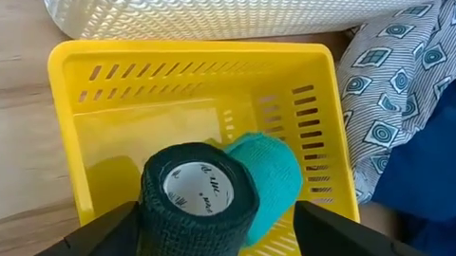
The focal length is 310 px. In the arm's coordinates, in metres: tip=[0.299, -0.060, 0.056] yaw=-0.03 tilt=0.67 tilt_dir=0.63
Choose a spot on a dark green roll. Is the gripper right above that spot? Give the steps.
Dark green roll: at (156, 242)
Spot straight below the gripper: (220, 212)
Gap right in the picture ≈ -0.023 m
Gap up in the picture ≈ -0.009 m
Picture right, in the arm's axes = (cos(yaw), sin(yaw)) = (cos(-0.03), sin(-0.03)) = (1.000, -0.030)
Picture up, in the arm's axes = (-sin(yaw), cos(yaw)) = (0.030, 1.000)
Move = gap right * picture right + gap up * picture up = -0.023 * (1.000, -0.030) + (-0.009) * (0.030, 1.000) = (-0.023, -0.008) m
Target = tip + move = (0.299, -0.060) + (-0.023, -0.008) = (0.276, -0.068) m
Length of the move = sqrt((-0.023)^2 + (-0.008)^2) = 0.024 m
Lined up (within 0.02 m)? 0.024 >= 0.02, so no
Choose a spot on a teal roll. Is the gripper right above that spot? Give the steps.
Teal roll: at (275, 174)
Spot straight below the gripper: (220, 212)
Gap right in the picture ≈ 0.047 m
Gap up in the picture ≈ 0.012 m
Picture right, in the arm's axes = (cos(yaw), sin(yaw)) = (cos(-0.03), sin(-0.03)) = (1.000, -0.030)
Picture up, in the arm's axes = (-sin(yaw), cos(yaw)) = (0.030, 1.000)
Move = gap right * picture right + gap up * picture up = 0.047 * (1.000, -0.030) + 0.012 * (0.030, 1.000) = (0.047, 0.011) m
Target = tip + move = (0.299, -0.060) + (0.047, 0.011) = (0.346, -0.049) m
Length of the move = sqrt(0.047^2 + 0.011^2) = 0.048 m
Lined up (within 0.02 m)? 0.048 >= 0.02, so no
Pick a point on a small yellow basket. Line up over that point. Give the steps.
Small yellow basket: at (89, 127)
Spot straight below the gripper: (220, 212)
Gap right in the picture ≈ -0.029 m
Gap up in the picture ≈ 0.036 m
Picture right, in the arm's axes = (cos(yaw), sin(yaw)) = (cos(-0.03), sin(-0.03)) = (1.000, -0.030)
Picture up, in the arm's axes = (-sin(yaw), cos(yaw)) = (0.030, 1.000)
Move = gap right * picture right + gap up * picture up = -0.029 * (1.000, -0.030) + 0.036 * (0.030, 1.000) = (-0.028, 0.037) m
Target = tip + move = (0.299, -0.060) + (-0.028, 0.037) = (0.271, -0.023) m
Length of the move = sqrt((-0.028)^2 + 0.037^2) = 0.046 m
Lined up already (within 0.02 m)? 0.046 >= 0.02, so no
